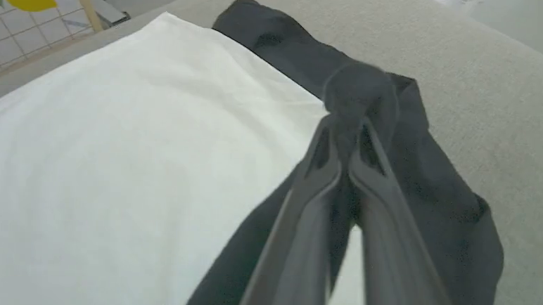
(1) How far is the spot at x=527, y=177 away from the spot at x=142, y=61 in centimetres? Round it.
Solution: 39
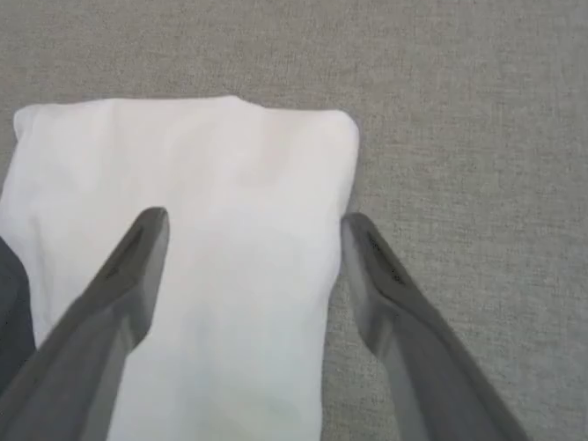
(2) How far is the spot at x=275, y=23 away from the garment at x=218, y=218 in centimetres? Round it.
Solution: 12
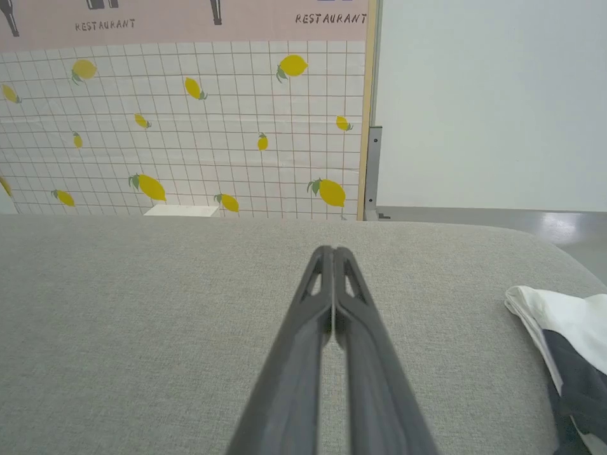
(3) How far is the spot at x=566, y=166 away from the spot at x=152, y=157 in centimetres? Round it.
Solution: 137
